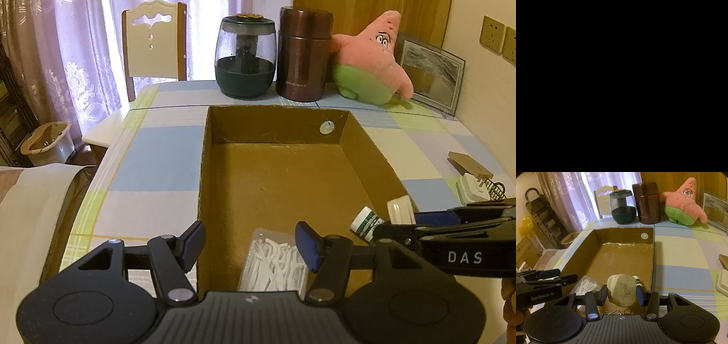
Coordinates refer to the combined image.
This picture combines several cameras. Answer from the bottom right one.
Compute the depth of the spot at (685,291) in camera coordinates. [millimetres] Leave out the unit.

186

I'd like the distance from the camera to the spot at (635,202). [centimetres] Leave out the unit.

40.6

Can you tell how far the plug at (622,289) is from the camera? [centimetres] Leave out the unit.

12.2

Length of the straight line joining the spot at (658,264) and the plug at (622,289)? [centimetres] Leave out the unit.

17.1

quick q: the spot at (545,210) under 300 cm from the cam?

Yes.

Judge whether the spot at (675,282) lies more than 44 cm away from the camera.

No.

